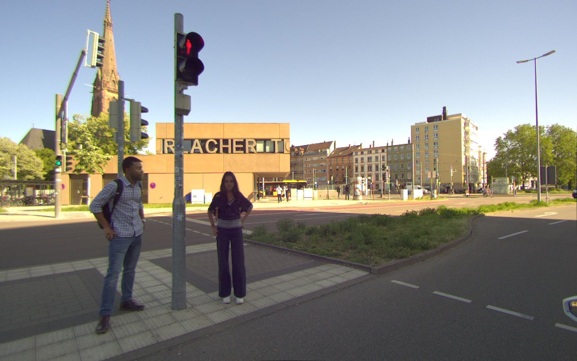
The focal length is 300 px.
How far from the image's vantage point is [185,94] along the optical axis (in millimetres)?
3588

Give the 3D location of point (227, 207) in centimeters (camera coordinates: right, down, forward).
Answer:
(-81, 31, 382)

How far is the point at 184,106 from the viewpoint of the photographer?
11.8 ft

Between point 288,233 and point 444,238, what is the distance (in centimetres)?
404

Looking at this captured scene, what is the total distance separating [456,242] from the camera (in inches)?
302

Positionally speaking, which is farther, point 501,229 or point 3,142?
point 3,142

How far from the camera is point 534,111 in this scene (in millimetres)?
25237

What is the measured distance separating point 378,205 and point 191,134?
723 inches

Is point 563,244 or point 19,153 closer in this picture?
point 563,244

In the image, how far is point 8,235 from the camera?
8.39 metres

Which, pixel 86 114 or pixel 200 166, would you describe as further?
pixel 86 114

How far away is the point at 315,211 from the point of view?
17323mm

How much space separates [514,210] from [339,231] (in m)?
14.9

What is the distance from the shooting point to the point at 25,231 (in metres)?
9.18

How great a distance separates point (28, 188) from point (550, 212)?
64922mm

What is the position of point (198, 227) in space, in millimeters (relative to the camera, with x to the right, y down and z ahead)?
(-3213, 1509, 10323)

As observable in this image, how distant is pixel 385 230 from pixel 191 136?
2405 cm

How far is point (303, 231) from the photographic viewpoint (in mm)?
9167

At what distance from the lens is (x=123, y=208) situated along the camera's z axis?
133 inches

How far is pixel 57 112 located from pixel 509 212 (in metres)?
24.4

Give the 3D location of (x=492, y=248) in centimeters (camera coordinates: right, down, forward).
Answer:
(485, 151, 711)

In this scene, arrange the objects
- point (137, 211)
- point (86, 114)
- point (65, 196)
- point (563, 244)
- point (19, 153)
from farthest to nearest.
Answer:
1. point (19, 153)
2. point (86, 114)
3. point (65, 196)
4. point (563, 244)
5. point (137, 211)

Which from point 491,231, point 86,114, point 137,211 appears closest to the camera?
point 137,211
